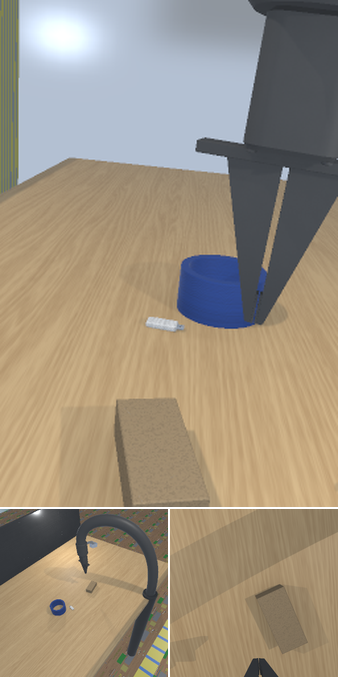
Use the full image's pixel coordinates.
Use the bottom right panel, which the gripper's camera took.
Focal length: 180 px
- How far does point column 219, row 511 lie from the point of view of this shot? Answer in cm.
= 24.1
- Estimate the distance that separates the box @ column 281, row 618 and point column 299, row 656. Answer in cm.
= 8.7
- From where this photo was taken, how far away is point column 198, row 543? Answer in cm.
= 24.6
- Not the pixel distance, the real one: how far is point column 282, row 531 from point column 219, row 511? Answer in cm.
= 9.2
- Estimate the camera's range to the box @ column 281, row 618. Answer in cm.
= 24.7
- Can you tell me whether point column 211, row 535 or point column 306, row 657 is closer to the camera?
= point column 211, row 535
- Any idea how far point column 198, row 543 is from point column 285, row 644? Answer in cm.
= 18.7
